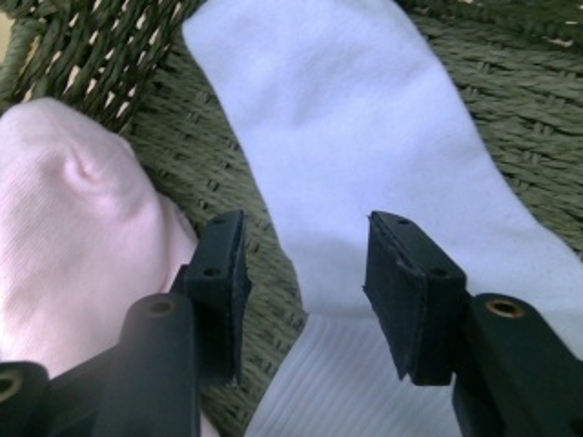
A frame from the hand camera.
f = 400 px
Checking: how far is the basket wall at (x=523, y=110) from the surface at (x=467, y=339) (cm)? ~11.0 centimeters
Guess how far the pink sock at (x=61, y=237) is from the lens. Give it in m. ~0.121 meters
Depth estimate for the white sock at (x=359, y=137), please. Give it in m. ~0.151 meters
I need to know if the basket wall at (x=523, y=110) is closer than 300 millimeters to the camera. yep
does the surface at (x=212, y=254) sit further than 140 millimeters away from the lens nope
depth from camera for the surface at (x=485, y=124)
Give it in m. ~0.146 meters
